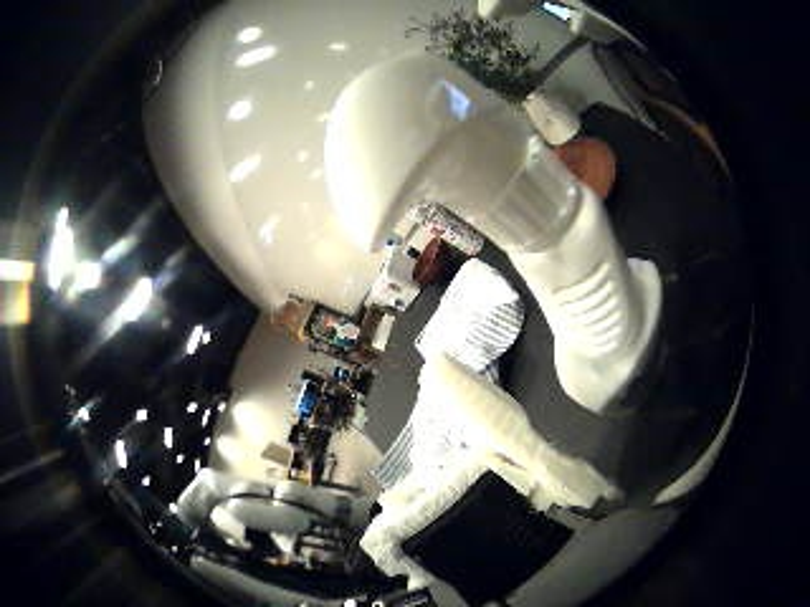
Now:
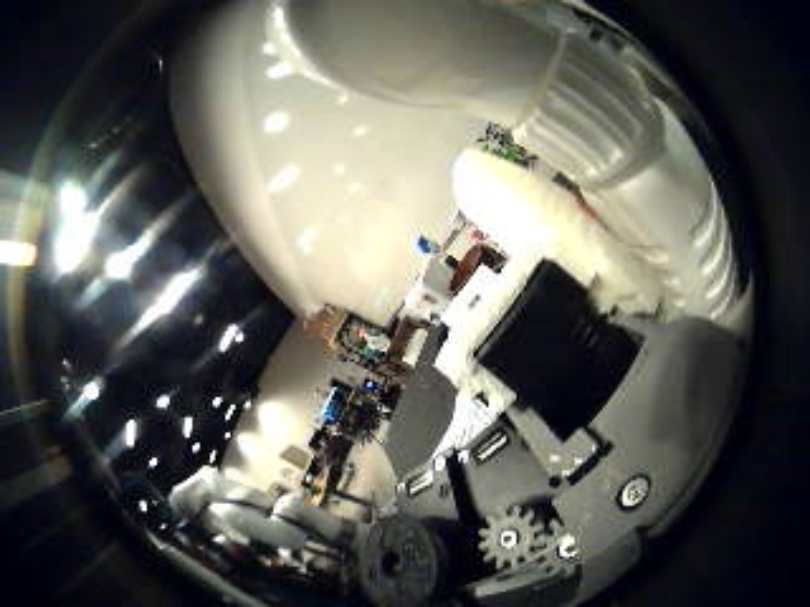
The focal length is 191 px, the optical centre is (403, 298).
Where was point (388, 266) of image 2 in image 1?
[353, 256]
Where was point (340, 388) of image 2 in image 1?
[312, 380]
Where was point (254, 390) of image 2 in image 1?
[226, 392]
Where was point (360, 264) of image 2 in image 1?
[325, 254]
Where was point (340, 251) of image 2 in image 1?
[304, 242]
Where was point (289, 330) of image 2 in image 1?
[255, 325]
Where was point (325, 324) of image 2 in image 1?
[292, 317]
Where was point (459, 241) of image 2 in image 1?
[420, 234]
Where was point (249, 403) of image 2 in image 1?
[223, 405]
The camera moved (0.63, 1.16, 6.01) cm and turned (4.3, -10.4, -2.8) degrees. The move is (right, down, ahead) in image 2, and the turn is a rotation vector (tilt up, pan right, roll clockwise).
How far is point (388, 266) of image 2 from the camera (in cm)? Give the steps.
Same point in image 1: (353, 256)
Lens distortion: small
Corrected for the turn = (353, 256) rotated by (-4.3, 10.4, 2.8) degrees = (391, 270)
Disparity in y = 270 - 266 = 4 px, too small to triangulate
Estimated depth ≈ 132.7 cm
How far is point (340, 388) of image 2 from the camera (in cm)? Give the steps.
Same point in image 1: (312, 380)
Lens distortion: too large to triangulate
Estimated depth ≈ 464.3 cm
